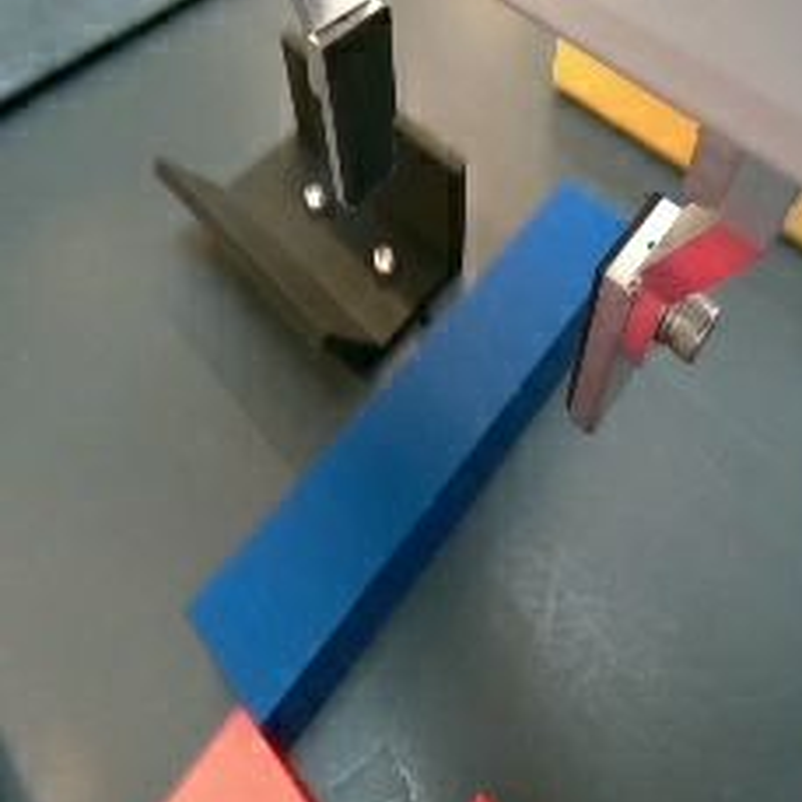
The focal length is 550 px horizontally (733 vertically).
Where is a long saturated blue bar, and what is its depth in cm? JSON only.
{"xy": [299, 600], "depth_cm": 16.5}
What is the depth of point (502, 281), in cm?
22.0
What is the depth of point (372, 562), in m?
0.170
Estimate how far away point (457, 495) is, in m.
0.198
